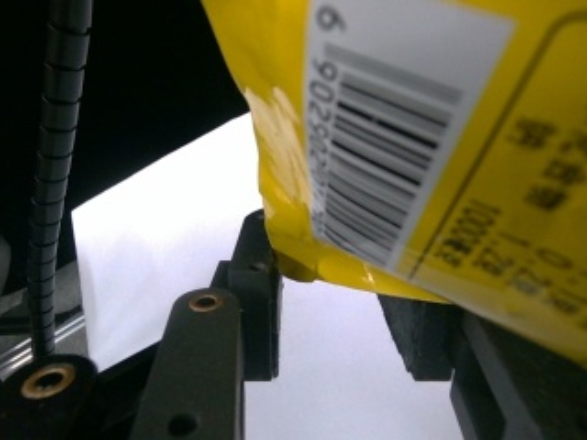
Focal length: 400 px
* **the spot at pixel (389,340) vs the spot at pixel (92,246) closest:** spot at pixel (389,340)
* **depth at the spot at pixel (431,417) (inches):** 6.9
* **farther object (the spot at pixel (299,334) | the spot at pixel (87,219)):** spot at pixel (87,219)
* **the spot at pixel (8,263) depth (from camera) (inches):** 10.2
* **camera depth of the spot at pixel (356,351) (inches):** 8.2
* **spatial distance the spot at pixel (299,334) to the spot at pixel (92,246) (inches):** 8.2
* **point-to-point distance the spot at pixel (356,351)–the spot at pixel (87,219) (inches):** 11.0
